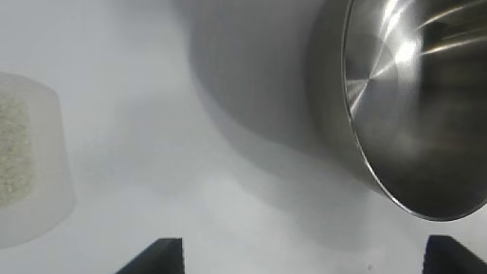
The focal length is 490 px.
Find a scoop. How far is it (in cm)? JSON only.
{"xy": [28, 179], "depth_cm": 27.8}
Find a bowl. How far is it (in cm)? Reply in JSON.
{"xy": [436, 74], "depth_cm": 42.0}
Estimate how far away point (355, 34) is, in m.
0.392
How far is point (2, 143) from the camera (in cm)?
25.9
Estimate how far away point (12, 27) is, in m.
0.273
